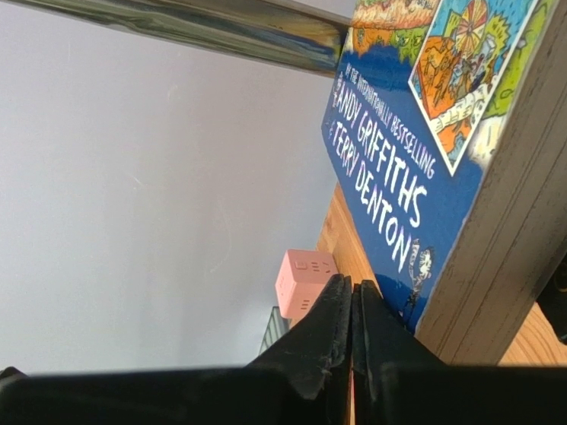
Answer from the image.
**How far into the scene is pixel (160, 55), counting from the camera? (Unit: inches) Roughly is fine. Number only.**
23

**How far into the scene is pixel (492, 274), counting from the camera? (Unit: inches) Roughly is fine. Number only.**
4

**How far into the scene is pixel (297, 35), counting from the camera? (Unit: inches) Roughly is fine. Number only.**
8

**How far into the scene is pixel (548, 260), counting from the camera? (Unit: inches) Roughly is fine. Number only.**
4

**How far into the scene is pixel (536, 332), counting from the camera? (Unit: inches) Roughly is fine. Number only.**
11

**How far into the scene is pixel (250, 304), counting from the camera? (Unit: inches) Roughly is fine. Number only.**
33

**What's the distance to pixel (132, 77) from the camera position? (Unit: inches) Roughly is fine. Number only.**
24

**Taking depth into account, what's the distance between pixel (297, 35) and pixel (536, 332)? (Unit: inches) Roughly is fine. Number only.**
8

